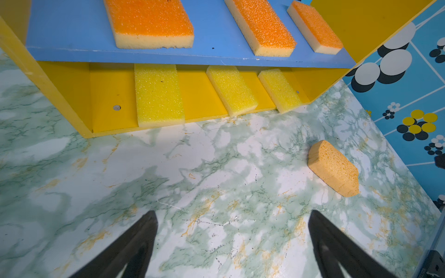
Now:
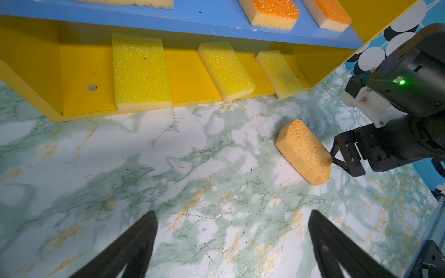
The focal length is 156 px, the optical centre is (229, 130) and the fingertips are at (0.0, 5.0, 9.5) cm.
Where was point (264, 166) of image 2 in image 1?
[268, 176]
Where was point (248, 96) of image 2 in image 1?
[252, 111]
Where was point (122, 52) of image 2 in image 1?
[142, 76]
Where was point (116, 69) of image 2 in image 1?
[137, 92]
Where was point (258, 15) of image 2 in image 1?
[260, 47]
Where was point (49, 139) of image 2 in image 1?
[81, 153]
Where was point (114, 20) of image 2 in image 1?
[147, 60]
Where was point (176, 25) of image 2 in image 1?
[193, 60]
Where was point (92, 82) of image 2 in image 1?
[116, 103]
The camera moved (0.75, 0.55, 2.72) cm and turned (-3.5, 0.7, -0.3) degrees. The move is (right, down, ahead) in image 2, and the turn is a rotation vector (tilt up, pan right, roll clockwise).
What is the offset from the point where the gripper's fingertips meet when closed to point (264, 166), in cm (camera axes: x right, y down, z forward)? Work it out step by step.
Match in image 1: (268, 176)
Lens distortion: small
With the camera's turn undone = (268, 176) rotated by (3.5, -0.7, 0.3) degrees = (265, 166)
Shift in x = 265 - 264 = 1 px, too small to triangulate
Depth ≈ 28.5 cm
Right of the camera ≈ 6.4 cm
Down from the camera ≈ 6.1 cm
Offset = (right, down, depth) - fingertips = (6.4, 6.1, 28.5) - (0.0, 5.0, 9.5) = (6.4, 1.1, 19.0) cm
Between the fingers? no
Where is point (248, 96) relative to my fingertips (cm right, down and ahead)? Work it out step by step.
Match in image 1: (252, 111)
Lens distortion: small
With the camera's turn undone = (252, 111) rotated by (3.5, -0.7, 0.3) degrees = (250, 101)
Shift in y = 101 - 96 = 5 px, too small to triangulate
Depth ≈ 32.8 cm
Right of the camera ≈ 4.0 cm
Down from the camera ≈ -6.7 cm
Offset = (right, down, depth) - fingertips = (4.0, -6.7, 32.8) - (0.0, 5.0, 9.5) = (4.0, -11.7, 23.3) cm
Between the fingers? no
